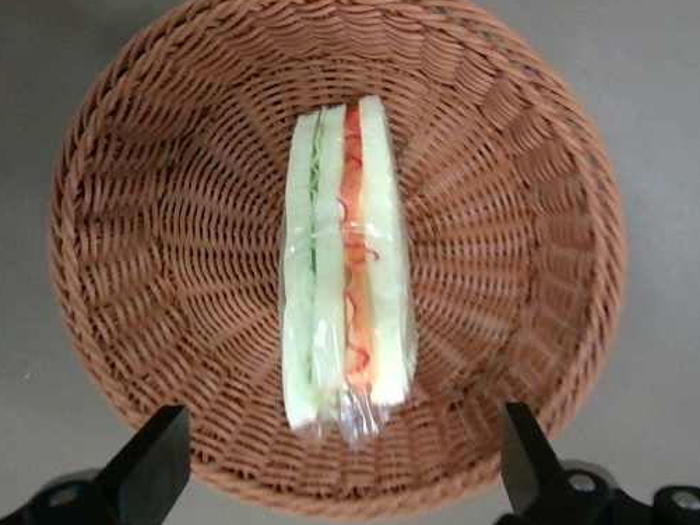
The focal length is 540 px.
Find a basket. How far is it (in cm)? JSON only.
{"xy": [141, 81], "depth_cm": 26.2}
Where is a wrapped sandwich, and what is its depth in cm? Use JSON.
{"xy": [343, 264], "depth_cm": 22.9}
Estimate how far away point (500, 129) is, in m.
0.30
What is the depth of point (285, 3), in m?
0.25
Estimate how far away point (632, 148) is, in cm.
31.4
